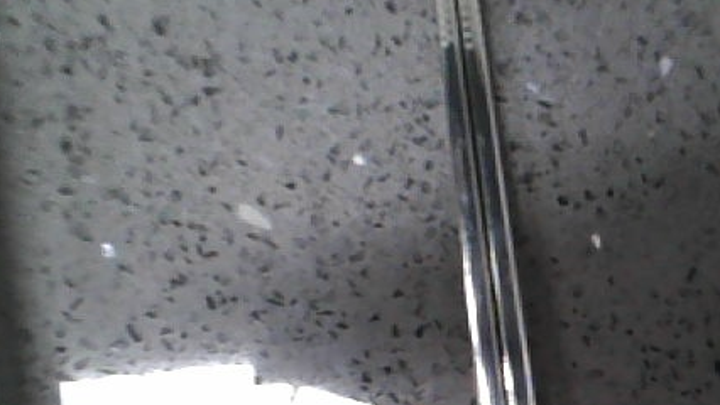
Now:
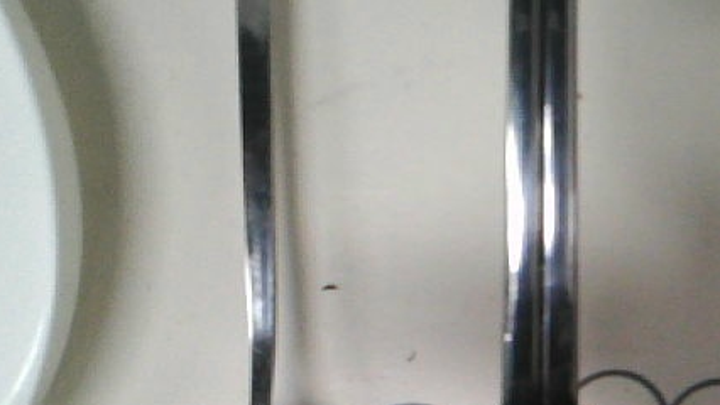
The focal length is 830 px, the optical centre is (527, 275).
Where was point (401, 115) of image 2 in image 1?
out of view
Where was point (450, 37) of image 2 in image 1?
out of view
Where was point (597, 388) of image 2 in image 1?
out of view
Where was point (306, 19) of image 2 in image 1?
out of view
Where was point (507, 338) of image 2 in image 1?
moved
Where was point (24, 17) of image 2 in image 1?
out of view
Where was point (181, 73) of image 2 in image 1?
out of view
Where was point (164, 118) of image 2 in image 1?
out of view
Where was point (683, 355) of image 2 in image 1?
out of view
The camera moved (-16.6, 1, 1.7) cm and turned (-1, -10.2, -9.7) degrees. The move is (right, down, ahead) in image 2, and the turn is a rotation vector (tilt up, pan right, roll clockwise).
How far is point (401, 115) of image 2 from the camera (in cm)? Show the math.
Same point in image 1: out of view, so can't triangulate
Estimated depth ≈ 17.2 cm
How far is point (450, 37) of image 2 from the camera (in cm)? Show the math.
Same point in image 1: out of view, so can't triangulate
Estimated depth ≈ 16.9 cm
